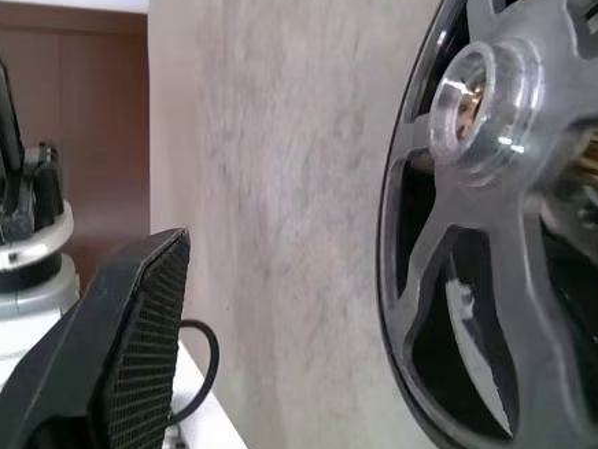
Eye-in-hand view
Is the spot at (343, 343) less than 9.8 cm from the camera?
Nope

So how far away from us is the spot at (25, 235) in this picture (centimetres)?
27.9 cm

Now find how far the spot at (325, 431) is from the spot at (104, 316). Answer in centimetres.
19.6 cm

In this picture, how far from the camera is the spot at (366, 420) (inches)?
8.4 in

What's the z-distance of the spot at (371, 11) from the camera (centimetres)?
18.9 cm

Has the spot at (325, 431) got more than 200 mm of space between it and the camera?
Yep

